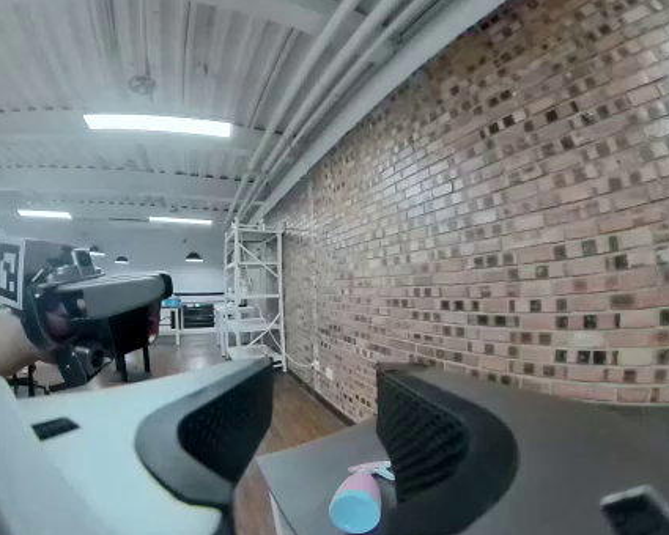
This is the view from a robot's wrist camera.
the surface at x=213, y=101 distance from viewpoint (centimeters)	189
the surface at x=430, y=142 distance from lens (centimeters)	109
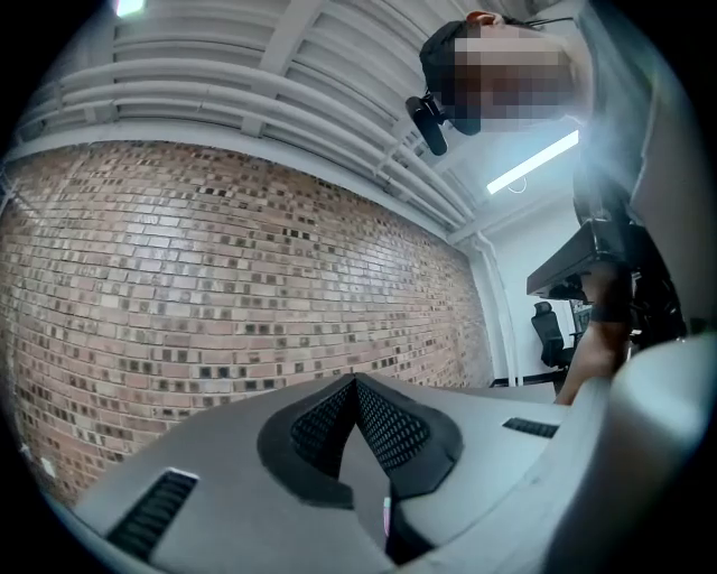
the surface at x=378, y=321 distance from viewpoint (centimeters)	110
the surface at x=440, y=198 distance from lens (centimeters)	184
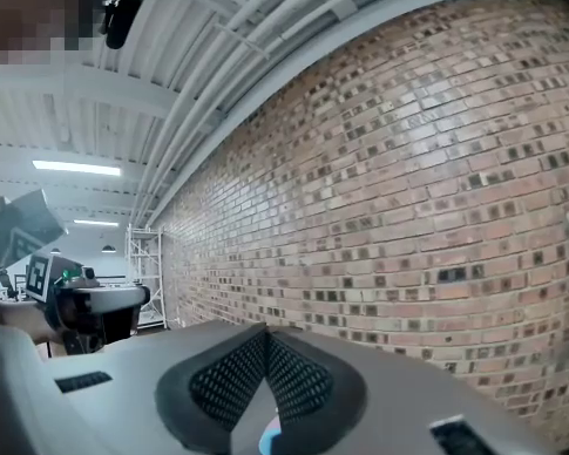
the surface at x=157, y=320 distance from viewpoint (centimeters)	251
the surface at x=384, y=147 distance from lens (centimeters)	68
